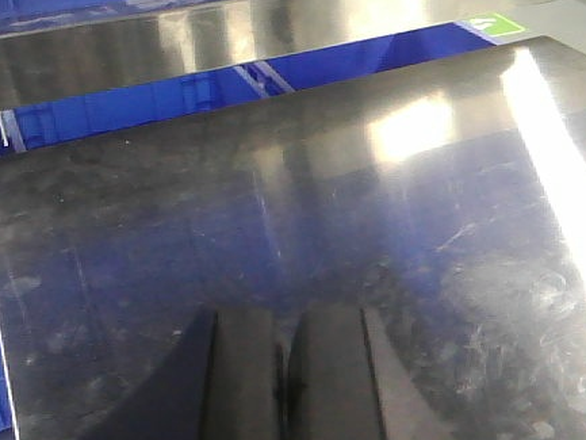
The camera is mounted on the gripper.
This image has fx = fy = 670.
Does the surface at column 140, row 404 or the surface at column 76, row 228 sit farther from the camera? Tell me briefly. -> The surface at column 76, row 228.
Does the surface at column 382, row 201 or the surface at column 575, row 72 sit farther from the camera? Tell me briefly. -> The surface at column 575, row 72.
Does the surface at column 309, row 248 or the surface at column 184, row 25 sit farther from the camera? Tell me briefly. -> The surface at column 184, row 25.
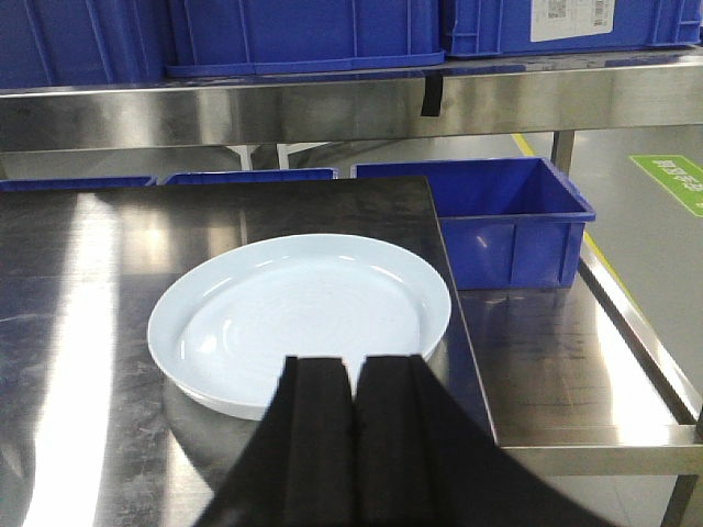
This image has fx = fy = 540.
Does the surface at column 93, row 358 or the surface at column 154, row 141 sit farther from the camera? Tell me briefly. -> The surface at column 154, row 141.
Does the surface at column 379, row 203 or the surface at column 136, row 403 sit farther from the camera? Tell me briefly. -> The surface at column 379, row 203.
Does the surface at column 240, row 447 or the surface at column 102, row 329 sit farther from the camera? Tell me briefly. -> The surface at column 102, row 329.
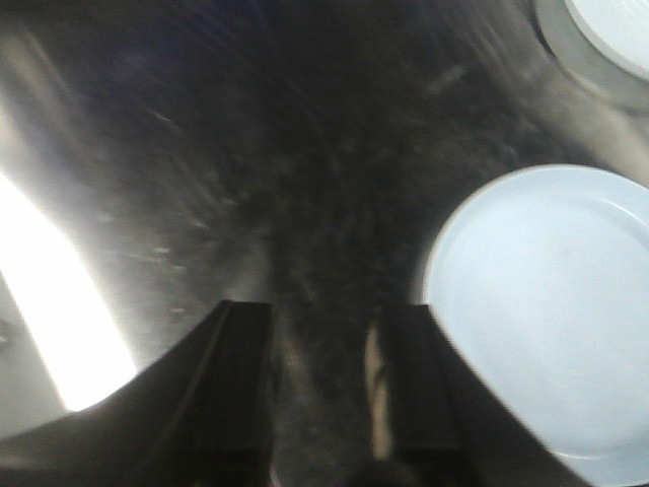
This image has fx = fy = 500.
Does the surface at column 193, row 120 or the surface at column 387, row 348 sit farther from the camera? Tell me briefly. -> The surface at column 193, row 120.
